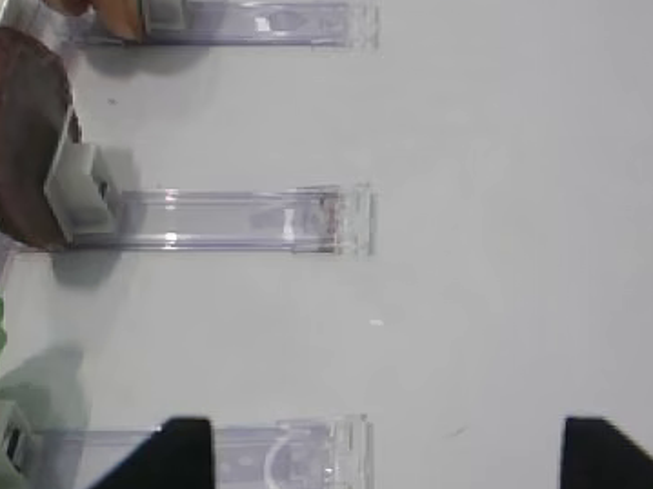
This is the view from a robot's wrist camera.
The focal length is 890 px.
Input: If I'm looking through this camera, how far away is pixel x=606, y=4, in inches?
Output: roughly 19.3 inches
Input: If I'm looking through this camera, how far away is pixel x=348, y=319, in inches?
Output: roughly 14.1 inches
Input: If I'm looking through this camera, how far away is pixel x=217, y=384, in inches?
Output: roughly 13.3 inches
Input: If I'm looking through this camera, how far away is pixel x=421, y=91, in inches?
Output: roughly 17.5 inches
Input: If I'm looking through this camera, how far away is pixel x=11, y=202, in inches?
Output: roughly 12.8 inches
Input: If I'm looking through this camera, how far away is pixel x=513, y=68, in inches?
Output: roughly 18.0 inches
